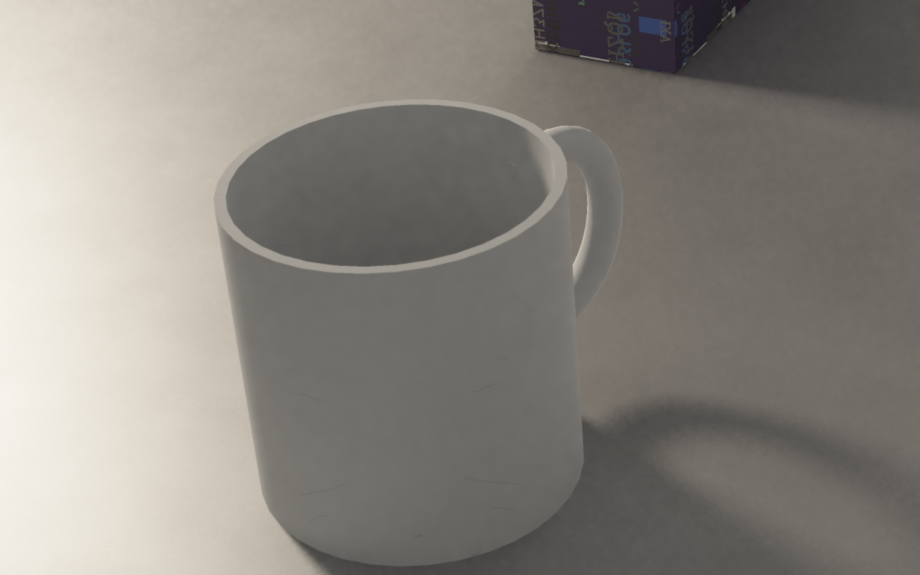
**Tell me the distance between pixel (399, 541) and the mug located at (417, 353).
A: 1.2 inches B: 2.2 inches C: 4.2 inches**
B

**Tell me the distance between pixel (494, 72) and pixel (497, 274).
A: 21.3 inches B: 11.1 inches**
B

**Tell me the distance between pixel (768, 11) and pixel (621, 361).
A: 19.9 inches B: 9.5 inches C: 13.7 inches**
B

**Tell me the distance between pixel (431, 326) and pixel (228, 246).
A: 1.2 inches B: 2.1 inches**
B

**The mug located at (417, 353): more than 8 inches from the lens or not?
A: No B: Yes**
B

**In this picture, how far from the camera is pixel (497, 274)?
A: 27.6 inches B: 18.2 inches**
B

